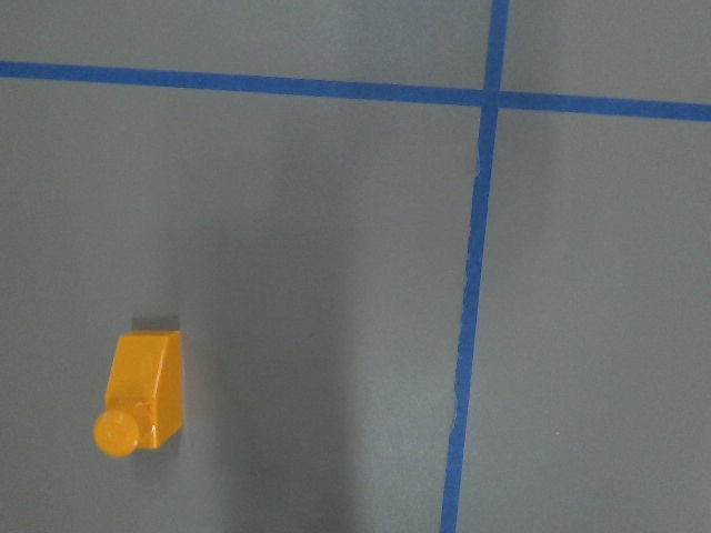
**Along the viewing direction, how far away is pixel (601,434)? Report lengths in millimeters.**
321

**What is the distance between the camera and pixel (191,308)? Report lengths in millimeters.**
328

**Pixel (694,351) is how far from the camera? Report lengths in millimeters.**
314

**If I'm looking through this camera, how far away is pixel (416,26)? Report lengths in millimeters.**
308

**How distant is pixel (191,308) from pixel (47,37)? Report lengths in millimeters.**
192

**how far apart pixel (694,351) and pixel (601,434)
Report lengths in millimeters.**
76

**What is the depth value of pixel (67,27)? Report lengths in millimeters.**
319

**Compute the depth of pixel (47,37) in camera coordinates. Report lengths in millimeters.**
320

